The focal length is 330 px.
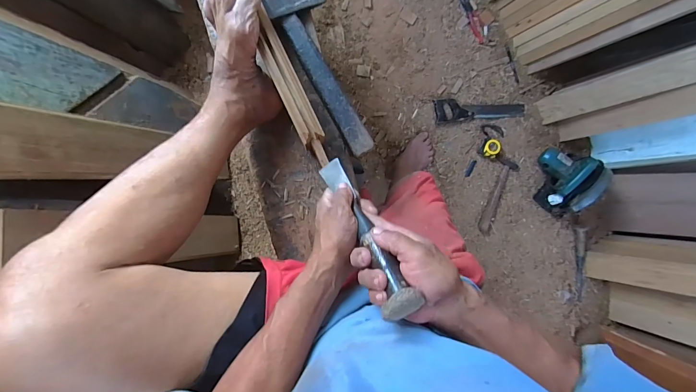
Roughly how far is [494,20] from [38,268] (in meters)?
1.394

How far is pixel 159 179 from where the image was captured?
40.6 cm

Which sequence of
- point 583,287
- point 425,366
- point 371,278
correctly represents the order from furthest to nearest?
point 583,287 → point 371,278 → point 425,366

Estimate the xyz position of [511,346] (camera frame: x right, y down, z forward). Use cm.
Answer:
(17.6, 16.2, 35.1)

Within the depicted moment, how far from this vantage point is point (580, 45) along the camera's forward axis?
1.014 metres

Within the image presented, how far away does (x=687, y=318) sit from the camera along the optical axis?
3.760ft

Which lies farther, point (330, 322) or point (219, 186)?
point (219, 186)

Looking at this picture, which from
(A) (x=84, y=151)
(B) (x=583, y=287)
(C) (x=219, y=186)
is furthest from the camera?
(B) (x=583, y=287)

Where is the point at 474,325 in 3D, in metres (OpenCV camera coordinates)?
(0.135, 0.139, 0.349)

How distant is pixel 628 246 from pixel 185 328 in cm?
148.7

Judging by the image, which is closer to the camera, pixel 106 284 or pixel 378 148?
pixel 106 284

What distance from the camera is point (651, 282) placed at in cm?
117.8

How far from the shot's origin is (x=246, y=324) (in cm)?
40.4

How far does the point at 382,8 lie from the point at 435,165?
59.5 centimetres

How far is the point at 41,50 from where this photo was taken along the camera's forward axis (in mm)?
590

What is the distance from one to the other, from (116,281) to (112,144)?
1.490ft

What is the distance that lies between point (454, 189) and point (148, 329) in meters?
1.114

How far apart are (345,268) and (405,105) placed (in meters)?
0.954

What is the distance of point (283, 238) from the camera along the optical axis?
60.5 cm

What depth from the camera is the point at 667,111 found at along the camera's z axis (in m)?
0.984

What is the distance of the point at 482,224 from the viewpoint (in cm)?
125.6

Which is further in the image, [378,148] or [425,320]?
[378,148]

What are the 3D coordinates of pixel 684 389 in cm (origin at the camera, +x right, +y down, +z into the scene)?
(122.6, 70.5, 118.8)
